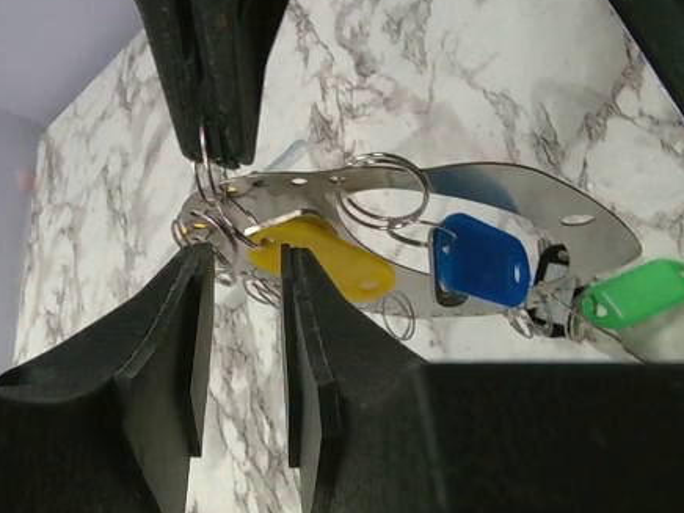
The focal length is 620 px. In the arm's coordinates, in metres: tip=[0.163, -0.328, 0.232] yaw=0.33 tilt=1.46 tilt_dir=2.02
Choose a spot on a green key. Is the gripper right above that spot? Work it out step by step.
Green key: pixel (620, 301)
Where the gripper would land: (599, 391)
Error right in the picture ≈ 0.023 m
Error up in the picture ≈ 0.033 m
Picture right, in the arm's axes = (cos(yaw), sin(yaw)) = (cos(0.33), sin(0.33)) = (0.946, 0.324)
Picture up, in the arm's axes = (-sin(yaw), cos(yaw)) = (-0.324, 0.946)
Move = error right × picture right + error up × picture up = 0.023 × (0.946, 0.324) + 0.033 × (-0.324, 0.946) = (0.011, 0.039) m
New position = tip + move = (0.163, -0.328) + (0.011, 0.039) = (0.174, -0.289) m
Distance to move = √(0.011² + 0.039²) = 0.041 m
Lined up (within 0.02 m)? 0.041 ≥ 0.02, so no
